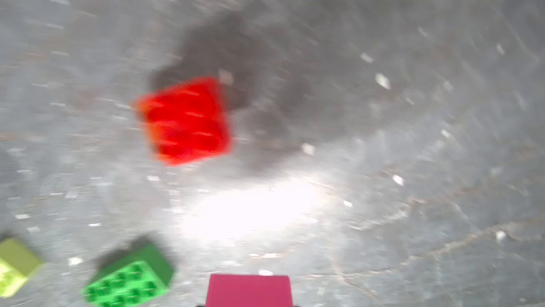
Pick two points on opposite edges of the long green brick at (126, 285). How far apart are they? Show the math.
Physical size ≈ 6.7 cm
Opposite edges: (93, 304), (167, 262)
Apparent size = √((167 − 93)² + (304 − 262)²) = 85 px
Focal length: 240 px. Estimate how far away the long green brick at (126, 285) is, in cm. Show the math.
Distance = focal length × physical size / apparent size = 240 × 6.7 / 85 = 18.9 cm
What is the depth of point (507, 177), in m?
0.141
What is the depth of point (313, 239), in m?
0.170
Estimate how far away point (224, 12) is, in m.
0.122
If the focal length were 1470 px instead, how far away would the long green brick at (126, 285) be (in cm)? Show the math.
Distance = focal length × physical size / apparent size = 1470 × 6.7 / 85 = 115.9 cm
